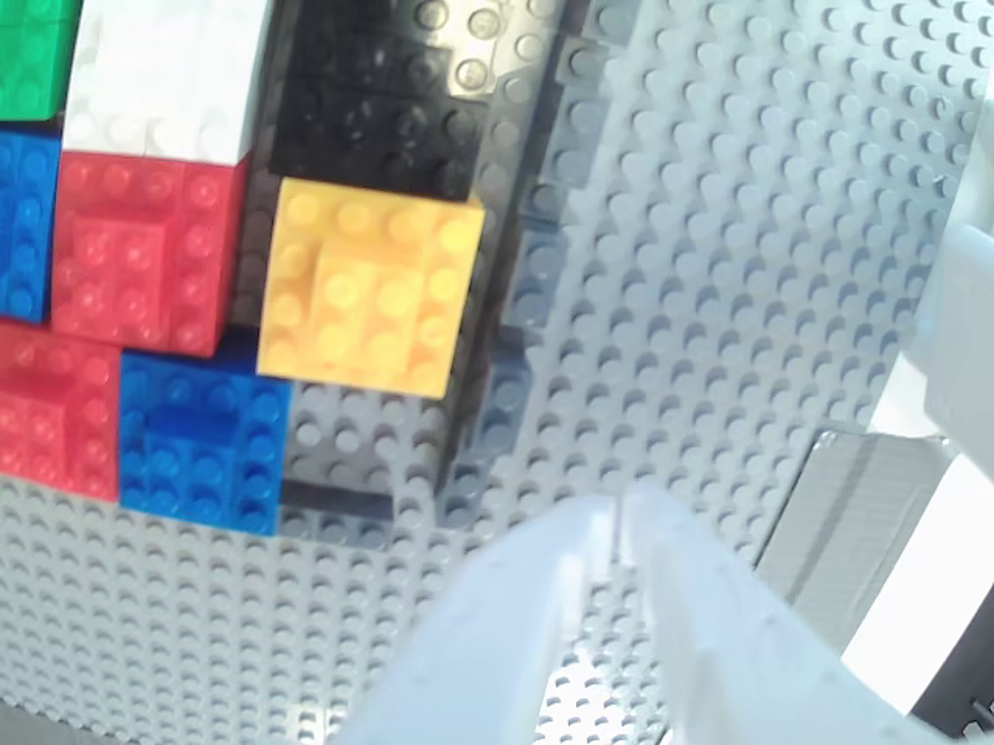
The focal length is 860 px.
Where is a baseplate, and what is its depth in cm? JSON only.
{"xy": [754, 221], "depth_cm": 16.2}
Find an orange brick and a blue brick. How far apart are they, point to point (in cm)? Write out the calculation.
Orange brick: at (370, 267), depth ≈ 11.9 cm
Blue brick: at (202, 422), depth ≈ 13.0 cm
Offset across the image ≈ 4.0 cm
Depth offset = 13.0 - 11.9 = 1.1 cm
Straight-line distance = sqrt(offset across the image^2 + depth offset^2) = sqrt(4.0^2 + 1.1^2) = 4.1 cm
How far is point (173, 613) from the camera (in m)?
0.173
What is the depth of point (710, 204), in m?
0.159
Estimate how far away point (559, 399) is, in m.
0.170
